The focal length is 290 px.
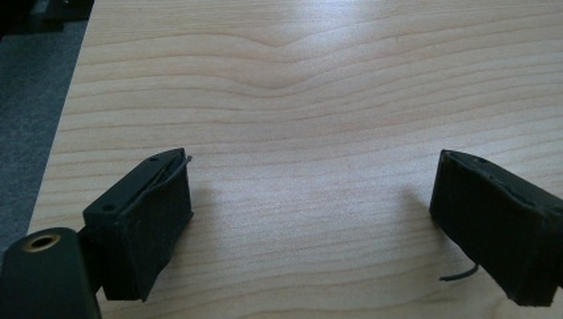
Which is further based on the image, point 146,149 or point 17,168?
point 17,168

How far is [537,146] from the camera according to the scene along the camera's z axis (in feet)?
0.363

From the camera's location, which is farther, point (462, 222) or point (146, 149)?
point (146, 149)

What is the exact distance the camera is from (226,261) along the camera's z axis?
9.4 cm

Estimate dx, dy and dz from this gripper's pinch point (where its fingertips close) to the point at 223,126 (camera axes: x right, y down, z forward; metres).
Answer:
(-0.033, -0.019, 0.003)

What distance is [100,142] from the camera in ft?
0.370

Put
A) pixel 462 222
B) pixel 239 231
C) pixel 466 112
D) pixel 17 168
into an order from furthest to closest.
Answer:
pixel 17 168 → pixel 466 112 → pixel 239 231 → pixel 462 222

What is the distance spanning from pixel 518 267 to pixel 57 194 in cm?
13.9

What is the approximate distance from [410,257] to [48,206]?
0.416ft

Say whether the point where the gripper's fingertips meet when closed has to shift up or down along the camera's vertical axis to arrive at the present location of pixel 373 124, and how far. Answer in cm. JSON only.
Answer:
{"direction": "up", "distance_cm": 2.1}

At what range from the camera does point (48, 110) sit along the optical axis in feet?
2.807

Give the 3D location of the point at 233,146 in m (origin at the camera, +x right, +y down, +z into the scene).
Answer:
(-0.018, -0.005, 0.112)

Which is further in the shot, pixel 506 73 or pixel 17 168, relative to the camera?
pixel 17 168

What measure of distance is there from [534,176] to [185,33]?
15.8 centimetres

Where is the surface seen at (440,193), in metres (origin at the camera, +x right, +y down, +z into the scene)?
(0.048, 0.010, 0.086)

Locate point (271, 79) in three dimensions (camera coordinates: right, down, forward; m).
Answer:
(-0.004, -0.035, 0.126)

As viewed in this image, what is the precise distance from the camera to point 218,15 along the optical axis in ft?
0.471

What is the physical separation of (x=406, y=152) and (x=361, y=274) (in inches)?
1.93

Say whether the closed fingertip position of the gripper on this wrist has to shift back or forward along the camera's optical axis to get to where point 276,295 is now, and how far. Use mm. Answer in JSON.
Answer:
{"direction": "back", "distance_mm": 23}

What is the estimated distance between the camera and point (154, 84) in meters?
0.125

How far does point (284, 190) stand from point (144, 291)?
5.4 cm

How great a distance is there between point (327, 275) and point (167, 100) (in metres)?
0.093

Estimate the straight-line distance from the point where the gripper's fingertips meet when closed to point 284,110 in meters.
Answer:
0.028

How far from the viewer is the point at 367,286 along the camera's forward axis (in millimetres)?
90

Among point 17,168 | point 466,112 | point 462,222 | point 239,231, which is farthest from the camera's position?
point 17,168

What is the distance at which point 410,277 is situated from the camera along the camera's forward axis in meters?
0.091

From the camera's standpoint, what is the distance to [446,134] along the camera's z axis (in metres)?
0.113
